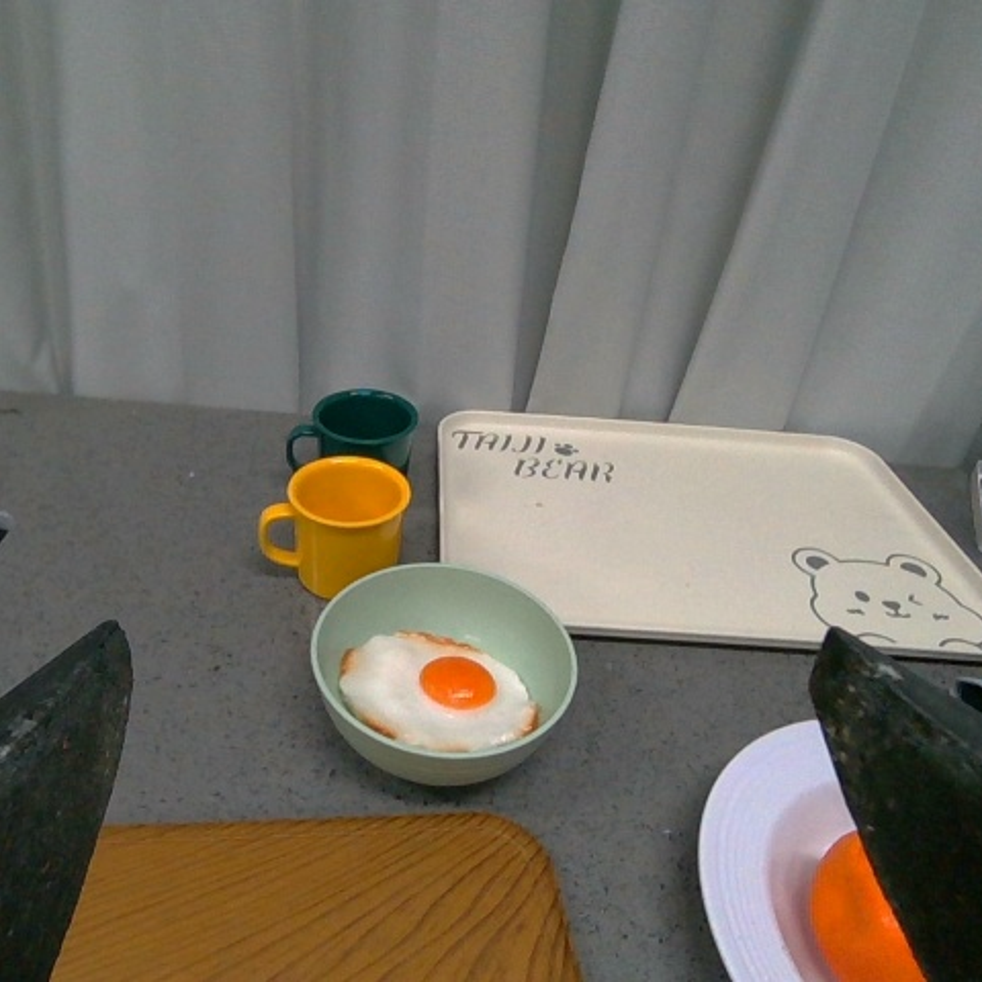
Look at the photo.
Input: Determine how far the end effector tips are from the wooden cutting board near <406, 895>. Reply in plain English.
Output: About 294 mm straight-line.
Input: Determine how far the end effector tips are from the plate near <774, 809>. Reply in plain English.
Output: About 354 mm straight-line.
